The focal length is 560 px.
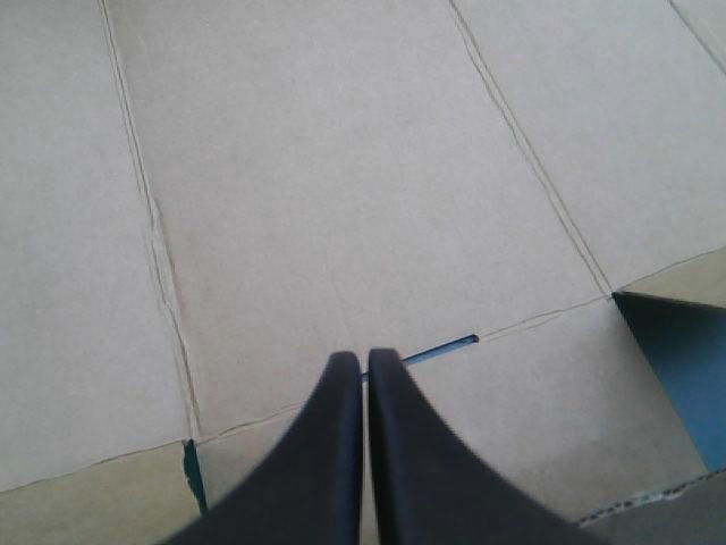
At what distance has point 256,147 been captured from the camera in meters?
0.278

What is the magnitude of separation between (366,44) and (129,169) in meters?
0.138

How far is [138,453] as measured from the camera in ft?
0.734

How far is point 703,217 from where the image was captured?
0.256m

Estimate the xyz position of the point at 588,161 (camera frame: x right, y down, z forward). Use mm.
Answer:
(110, -40, 270)

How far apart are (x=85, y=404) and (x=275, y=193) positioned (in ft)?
0.395

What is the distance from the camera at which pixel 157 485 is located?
0.718 feet

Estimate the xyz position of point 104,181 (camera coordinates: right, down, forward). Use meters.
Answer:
(-0.122, -0.030, 0.271)

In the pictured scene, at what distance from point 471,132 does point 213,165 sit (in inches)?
5.02

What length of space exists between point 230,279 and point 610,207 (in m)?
0.176

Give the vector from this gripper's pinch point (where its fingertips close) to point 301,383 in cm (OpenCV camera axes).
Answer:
(-2.5, 2.6, 11.3)

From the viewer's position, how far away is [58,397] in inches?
9.15

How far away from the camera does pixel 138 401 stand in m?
0.231

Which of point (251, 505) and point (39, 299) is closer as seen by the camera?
point (251, 505)

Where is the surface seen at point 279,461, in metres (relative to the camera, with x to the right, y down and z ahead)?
(-0.011, 0.030, 0.077)

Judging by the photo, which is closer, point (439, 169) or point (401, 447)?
point (401, 447)

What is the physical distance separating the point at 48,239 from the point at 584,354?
0.795 feet

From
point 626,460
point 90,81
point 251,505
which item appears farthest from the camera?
point 90,81

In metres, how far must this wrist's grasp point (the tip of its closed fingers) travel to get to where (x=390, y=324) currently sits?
0.122

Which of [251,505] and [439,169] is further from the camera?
[439,169]

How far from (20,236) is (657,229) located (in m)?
0.290

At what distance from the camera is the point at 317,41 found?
0.303 meters

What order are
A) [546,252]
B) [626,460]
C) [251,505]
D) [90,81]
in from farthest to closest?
[90,81]
[546,252]
[626,460]
[251,505]

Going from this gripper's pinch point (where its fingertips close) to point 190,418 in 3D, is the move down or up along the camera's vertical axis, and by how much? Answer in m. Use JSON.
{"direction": "down", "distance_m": 0.039}

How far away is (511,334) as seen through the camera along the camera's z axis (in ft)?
0.781

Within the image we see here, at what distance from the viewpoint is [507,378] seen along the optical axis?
231 millimetres

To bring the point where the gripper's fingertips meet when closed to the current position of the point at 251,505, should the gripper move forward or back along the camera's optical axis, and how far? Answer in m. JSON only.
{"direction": "back", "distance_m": 0.054}
